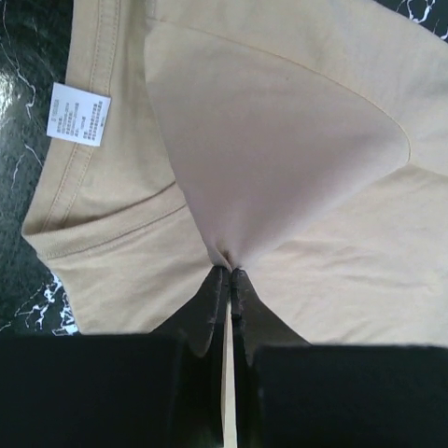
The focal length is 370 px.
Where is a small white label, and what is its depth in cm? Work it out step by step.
Pixel: (77, 111)
Edge pixels: (71, 140), (82, 91)
Apparent size = √((82 − 71)² + (140 − 91)²) = 50 px
Physical size ≈ 3.0 cm
Depth = focal length × physical size ÷ apparent size = 370 × 3.0 ÷ 50 = 22.2 cm
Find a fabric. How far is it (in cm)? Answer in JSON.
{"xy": [349, 162], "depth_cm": 26.5}
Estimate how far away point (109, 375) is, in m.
0.032
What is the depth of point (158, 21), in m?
0.215
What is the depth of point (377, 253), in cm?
36.4
